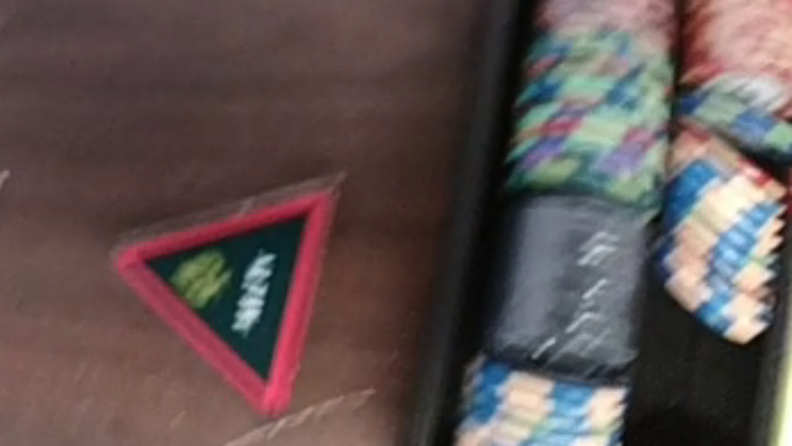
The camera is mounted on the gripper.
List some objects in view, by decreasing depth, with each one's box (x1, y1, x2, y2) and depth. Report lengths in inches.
1. red green triangular token: [114, 180, 337, 414], 8.1 in
2. poker chip: [655, 123, 785, 344], 7.0 in

